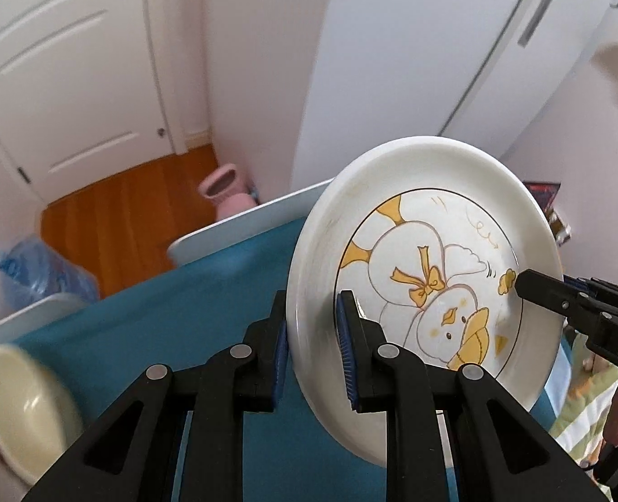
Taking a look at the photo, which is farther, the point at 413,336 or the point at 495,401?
the point at 413,336

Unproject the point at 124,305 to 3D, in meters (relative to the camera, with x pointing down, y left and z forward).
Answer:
(0.046, 0.148, 0.184)

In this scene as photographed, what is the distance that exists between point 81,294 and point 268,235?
844mm

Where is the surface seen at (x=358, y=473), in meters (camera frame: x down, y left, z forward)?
(0.178, -0.038, 0.166)

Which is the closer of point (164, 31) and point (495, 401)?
point (495, 401)

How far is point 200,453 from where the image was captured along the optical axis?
4.4 cm

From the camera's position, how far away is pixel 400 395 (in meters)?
0.06

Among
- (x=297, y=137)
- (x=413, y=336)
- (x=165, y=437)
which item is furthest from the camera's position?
(x=297, y=137)

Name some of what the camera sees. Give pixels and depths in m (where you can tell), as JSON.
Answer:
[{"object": "water bottle", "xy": [39, 272]}, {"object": "cream bowl", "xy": [27, 395]}, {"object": "white plate", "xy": [428, 223], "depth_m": 0.134}, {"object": "blue-clothed table", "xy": [188, 295], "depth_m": 0.200}]

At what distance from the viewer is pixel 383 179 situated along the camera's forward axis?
0.414 ft

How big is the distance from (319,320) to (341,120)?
11.92 inches

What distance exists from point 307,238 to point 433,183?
0.08 metres

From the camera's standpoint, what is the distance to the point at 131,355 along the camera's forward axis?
171 millimetres

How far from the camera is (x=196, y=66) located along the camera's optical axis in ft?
2.62

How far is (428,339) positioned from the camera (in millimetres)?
124

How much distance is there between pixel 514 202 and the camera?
129 mm

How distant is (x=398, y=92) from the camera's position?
1.041 ft

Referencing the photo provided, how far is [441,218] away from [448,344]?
66 millimetres
